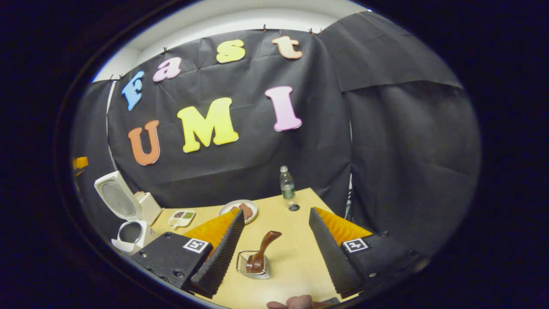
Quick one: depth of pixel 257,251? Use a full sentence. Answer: Pixel 257,251 appears at a camera distance of 37.0 centimeters.
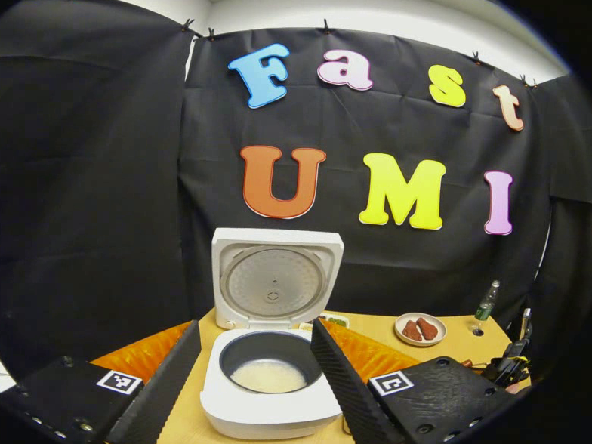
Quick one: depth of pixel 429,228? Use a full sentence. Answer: Pixel 429,228 appears at a camera distance of 79.9 centimeters.
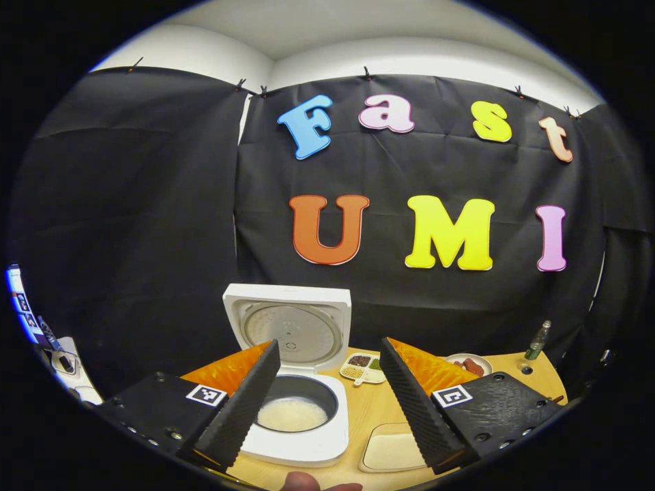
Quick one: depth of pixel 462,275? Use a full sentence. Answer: Pixel 462,275 appears at a camera distance of 65.1 centimeters.
